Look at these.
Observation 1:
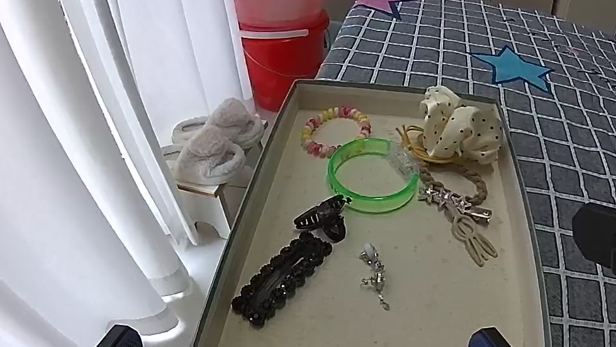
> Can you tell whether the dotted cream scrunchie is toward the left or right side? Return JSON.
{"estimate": "right"}
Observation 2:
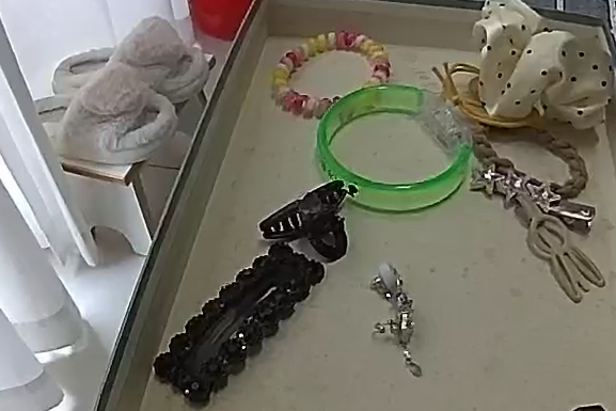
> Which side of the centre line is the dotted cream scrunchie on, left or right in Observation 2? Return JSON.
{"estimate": "right"}
